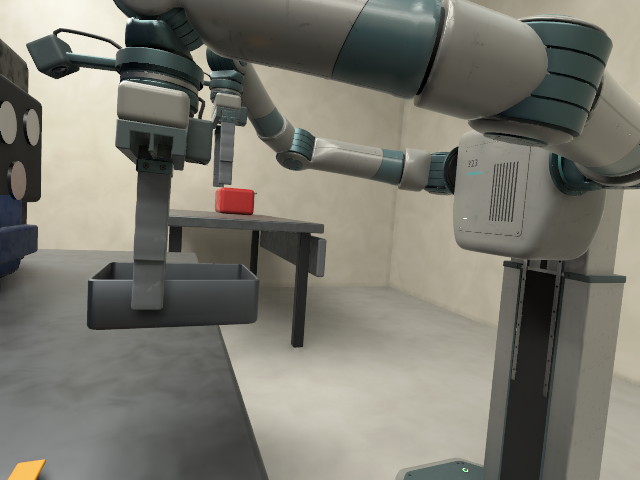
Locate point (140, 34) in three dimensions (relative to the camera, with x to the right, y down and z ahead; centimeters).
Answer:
(-13.9, -15.9, 28.9)

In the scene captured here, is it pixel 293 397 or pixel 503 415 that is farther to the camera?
pixel 293 397

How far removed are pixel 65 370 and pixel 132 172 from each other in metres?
4.301

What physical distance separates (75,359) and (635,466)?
7.409 feet

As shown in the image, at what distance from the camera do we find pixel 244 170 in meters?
4.718

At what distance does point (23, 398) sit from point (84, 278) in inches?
28.29

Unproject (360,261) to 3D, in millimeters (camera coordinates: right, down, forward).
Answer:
(586, 311, 5413)

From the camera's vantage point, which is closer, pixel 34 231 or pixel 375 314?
pixel 34 231

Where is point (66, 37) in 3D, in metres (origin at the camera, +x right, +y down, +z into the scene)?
(-2.673, -2.135, 3.947)

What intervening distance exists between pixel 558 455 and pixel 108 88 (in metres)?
4.858

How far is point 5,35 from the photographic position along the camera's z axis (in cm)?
376.9

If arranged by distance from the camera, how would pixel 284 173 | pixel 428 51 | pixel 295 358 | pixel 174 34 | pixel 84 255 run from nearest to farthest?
1. pixel 428 51
2. pixel 174 34
3. pixel 84 255
4. pixel 295 358
5. pixel 284 173

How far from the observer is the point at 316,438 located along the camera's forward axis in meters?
1.715

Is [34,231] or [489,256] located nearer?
[34,231]

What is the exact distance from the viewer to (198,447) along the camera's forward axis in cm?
35.7

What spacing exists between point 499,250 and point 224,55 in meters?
0.703

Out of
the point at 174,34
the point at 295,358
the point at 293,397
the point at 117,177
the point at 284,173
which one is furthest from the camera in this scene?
the point at 284,173

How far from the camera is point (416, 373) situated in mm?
2515

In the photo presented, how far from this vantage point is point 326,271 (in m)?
5.241

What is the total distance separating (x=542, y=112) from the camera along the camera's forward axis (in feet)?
1.014

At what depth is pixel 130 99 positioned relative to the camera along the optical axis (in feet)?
0.856

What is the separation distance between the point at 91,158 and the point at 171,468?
4623mm

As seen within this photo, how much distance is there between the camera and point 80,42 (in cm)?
399.4
